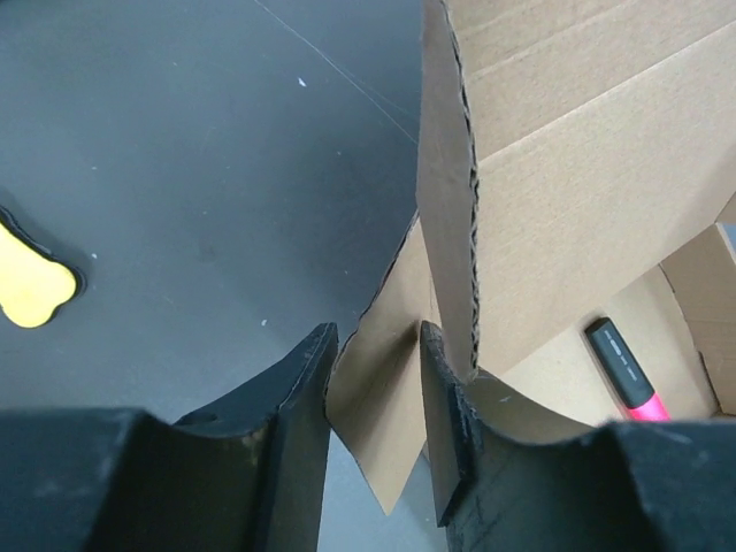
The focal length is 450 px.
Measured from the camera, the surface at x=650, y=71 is 139 millimetres away.
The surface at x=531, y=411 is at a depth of 79 millimetres.
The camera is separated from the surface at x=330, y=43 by 302 millimetres.
